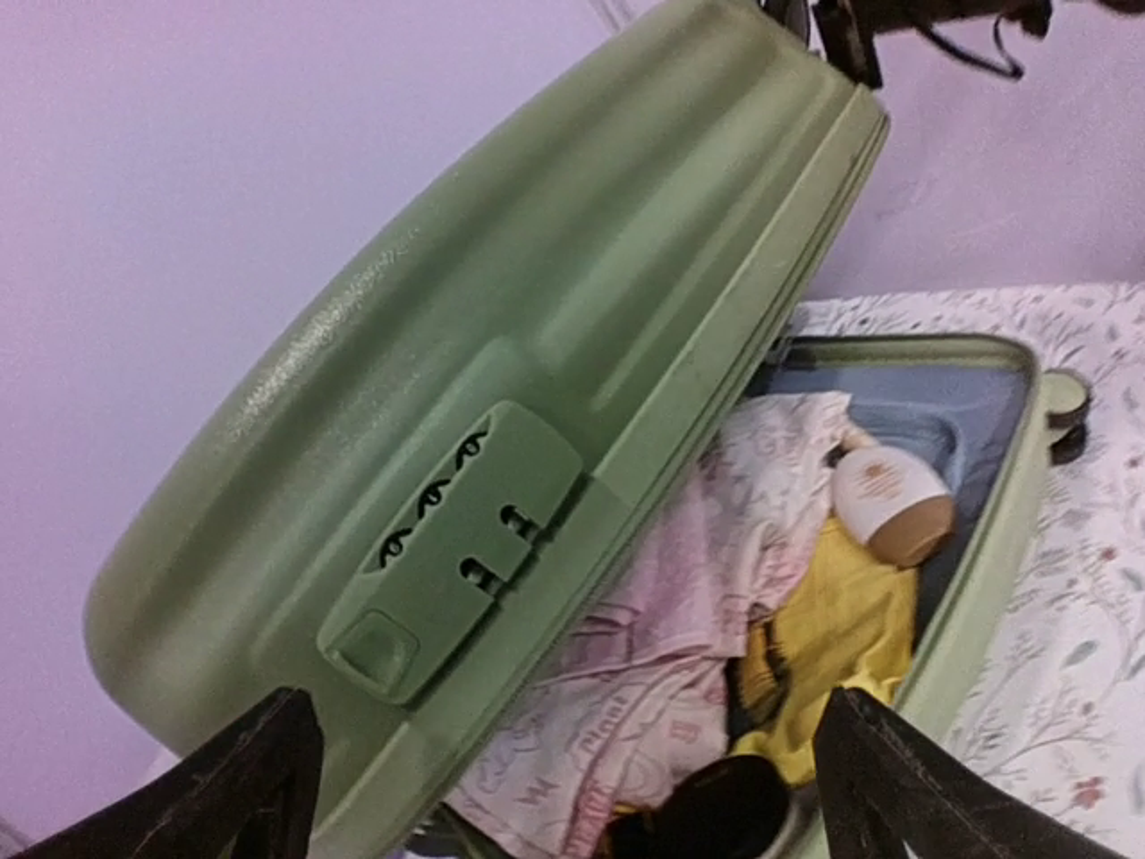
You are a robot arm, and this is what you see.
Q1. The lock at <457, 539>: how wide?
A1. 0.033 meters

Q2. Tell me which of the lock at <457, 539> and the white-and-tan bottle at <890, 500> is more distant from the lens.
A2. the white-and-tan bottle

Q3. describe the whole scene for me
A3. a light green hard-shell suitcase lies on a white floral sheet with its lid tilted partway open. inside are pink printed clothes, some yellow fabric, a white and tan rounded item and something black. two dark gripper fingers poke in at the bottom, and the wall behind looks pale purple.

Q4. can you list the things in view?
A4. a green suitcase with a combination lock, pink and yellow clothes, a white and tan bottle-like item, a black item, a floral sheet and dark gripper fingers.

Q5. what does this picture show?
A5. a partly open green hard-shell suitcase with clothes inside, sitting on a floral sheet.

